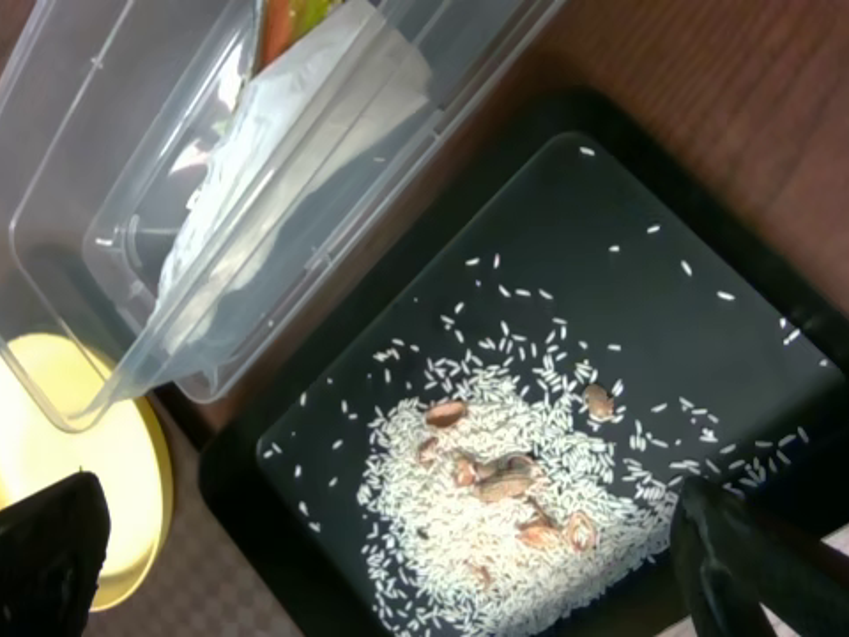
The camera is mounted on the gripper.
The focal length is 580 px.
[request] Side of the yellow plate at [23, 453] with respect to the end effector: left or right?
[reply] Left.
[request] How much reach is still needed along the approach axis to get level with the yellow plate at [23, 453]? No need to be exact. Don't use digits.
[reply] Ten inches.
